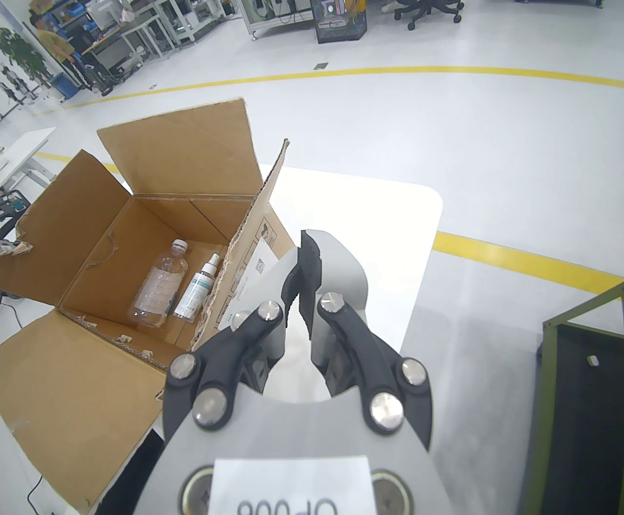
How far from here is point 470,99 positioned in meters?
1.422

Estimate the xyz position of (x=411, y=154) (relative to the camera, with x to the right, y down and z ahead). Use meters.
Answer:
(0.618, -0.528, 1.326)

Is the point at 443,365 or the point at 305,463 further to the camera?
the point at 443,365

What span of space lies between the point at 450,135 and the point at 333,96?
1.002m

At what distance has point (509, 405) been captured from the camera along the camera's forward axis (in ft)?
2.220

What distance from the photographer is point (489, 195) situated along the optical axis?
1.064m

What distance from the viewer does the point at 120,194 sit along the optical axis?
1.440 feet

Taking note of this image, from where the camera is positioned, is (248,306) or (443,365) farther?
(443,365)

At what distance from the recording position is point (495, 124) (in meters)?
1.271

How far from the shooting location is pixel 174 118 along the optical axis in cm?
27.9

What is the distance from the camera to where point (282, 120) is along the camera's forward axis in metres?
1.868

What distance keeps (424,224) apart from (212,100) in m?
2.780

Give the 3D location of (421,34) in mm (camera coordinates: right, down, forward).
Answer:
(1089, -1959, 2010)

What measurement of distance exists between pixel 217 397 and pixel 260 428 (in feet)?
0.043

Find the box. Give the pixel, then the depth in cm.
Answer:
(170, 142), 30.7 cm

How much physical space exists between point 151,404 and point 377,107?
194.2 centimetres

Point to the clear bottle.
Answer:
(158, 285)

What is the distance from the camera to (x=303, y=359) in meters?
0.355

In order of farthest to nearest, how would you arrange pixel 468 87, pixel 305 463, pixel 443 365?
pixel 468 87
pixel 443 365
pixel 305 463
